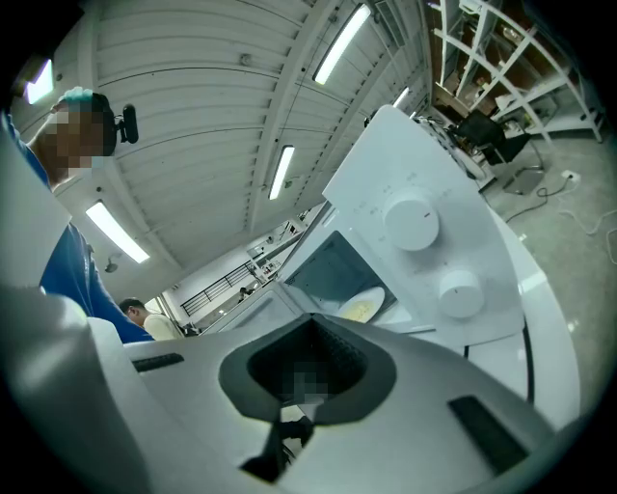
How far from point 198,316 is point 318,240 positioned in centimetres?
585.9

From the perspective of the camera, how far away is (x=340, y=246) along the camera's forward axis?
0.528m

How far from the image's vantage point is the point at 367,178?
10.0 centimetres

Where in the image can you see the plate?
(359, 305)

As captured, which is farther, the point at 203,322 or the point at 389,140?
the point at 203,322

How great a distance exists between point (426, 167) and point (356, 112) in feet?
11.998

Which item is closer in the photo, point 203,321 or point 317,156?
point 317,156

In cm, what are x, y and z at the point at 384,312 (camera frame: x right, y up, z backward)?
(13.7, -12.9, -23.8)

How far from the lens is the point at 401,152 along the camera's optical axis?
0.077 meters

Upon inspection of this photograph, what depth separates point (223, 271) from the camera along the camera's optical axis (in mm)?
4446

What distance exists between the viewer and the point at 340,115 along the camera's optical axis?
2.430m

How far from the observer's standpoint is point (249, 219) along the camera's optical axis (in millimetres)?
3267

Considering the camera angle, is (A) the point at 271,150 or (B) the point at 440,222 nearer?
(B) the point at 440,222

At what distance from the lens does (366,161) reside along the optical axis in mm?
94

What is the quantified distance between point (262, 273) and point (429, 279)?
2.996 meters

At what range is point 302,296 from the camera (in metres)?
0.399

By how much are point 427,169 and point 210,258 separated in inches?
143.21

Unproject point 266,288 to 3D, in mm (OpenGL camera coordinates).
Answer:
(-121, -127, -380)
